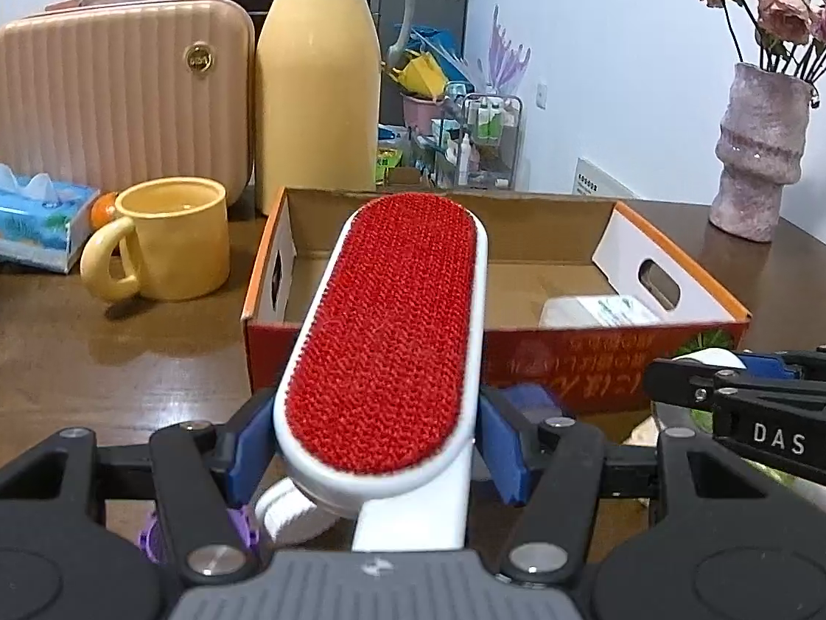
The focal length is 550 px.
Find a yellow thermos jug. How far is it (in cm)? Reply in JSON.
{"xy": [317, 60], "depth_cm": 52.9}
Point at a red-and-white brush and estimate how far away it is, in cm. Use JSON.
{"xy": [375, 399], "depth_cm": 13.3}
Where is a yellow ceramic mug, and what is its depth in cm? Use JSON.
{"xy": [170, 233], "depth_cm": 40.5}
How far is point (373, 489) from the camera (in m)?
0.11
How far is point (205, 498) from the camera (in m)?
0.07
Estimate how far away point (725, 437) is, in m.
0.15
